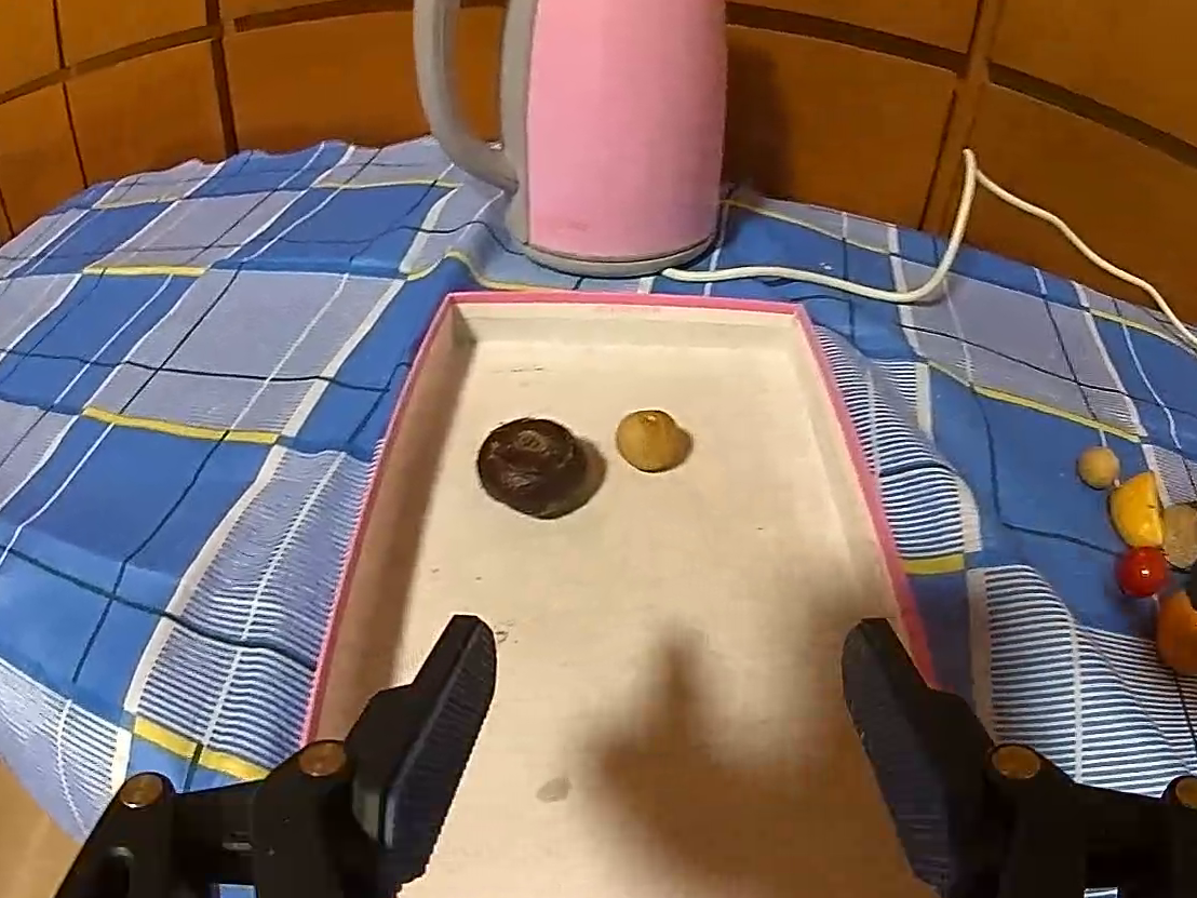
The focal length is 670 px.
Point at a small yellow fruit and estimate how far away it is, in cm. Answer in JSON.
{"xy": [650, 441], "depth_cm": 27.0}
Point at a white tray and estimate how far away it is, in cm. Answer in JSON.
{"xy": [669, 806], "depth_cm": 18.0}
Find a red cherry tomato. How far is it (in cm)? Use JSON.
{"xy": [1143, 567], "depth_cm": 24.9}
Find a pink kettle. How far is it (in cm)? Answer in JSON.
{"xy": [615, 22], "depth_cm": 29.5}
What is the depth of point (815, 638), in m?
0.23
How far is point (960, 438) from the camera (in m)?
0.32
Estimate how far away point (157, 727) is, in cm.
16.8
